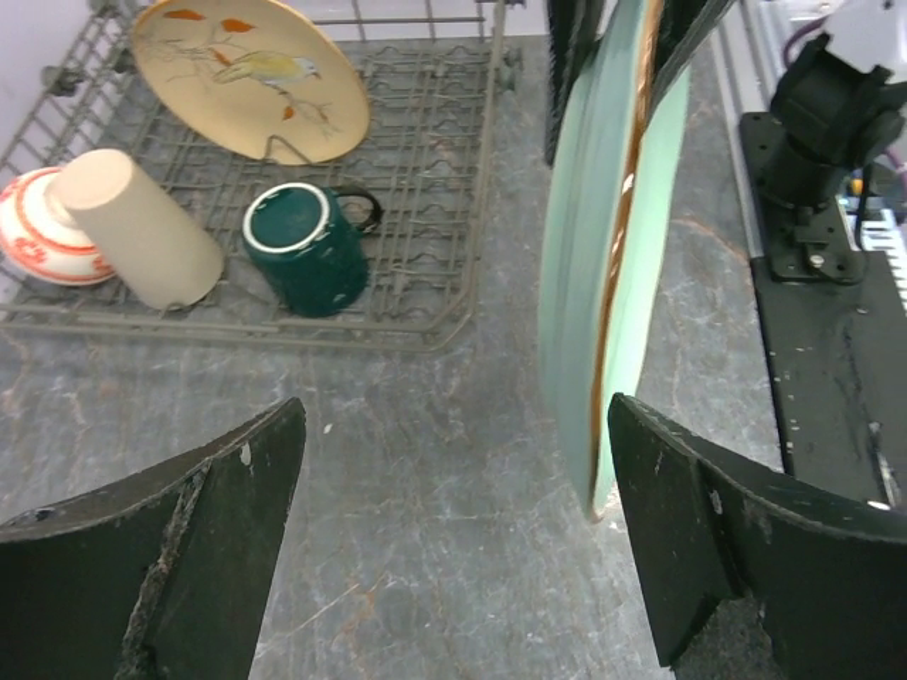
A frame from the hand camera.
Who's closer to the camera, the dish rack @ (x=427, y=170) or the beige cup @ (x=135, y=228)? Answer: The beige cup.
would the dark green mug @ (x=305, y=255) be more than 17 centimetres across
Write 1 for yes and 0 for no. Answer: 0
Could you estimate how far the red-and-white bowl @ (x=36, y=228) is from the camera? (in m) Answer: About 0.467 metres.
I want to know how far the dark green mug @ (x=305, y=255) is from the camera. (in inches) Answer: About 16.8 inches.
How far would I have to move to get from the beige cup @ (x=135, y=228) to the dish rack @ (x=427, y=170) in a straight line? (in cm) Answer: About 27.4 centimetres.
